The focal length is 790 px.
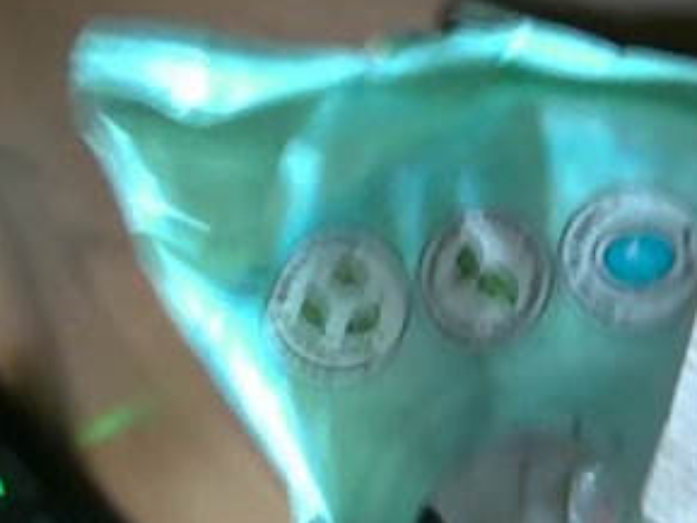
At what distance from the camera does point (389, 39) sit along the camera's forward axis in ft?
0.655

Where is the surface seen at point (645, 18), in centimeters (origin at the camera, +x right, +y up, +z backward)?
(5.8, 4.8, -15.4)

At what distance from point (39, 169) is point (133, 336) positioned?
88 millimetres

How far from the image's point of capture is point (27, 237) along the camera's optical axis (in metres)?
0.392

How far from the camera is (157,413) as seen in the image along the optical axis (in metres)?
0.359

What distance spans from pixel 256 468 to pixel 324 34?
178mm

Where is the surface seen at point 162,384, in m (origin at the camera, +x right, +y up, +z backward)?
(-0.082, -0.055, -0.346)

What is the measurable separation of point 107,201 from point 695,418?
24.3 centimetres

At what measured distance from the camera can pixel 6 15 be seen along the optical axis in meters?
0.335

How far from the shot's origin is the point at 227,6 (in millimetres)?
238

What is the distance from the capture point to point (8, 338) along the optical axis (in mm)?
461

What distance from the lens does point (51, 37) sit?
1.031ft

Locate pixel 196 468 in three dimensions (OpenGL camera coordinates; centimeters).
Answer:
(-6.8, -9.3, -35.0)

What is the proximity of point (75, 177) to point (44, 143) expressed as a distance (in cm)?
2.5

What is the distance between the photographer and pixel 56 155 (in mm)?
344

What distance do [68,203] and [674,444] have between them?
0.272m

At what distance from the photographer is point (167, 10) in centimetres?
25.7

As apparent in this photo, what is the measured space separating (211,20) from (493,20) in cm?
10.3
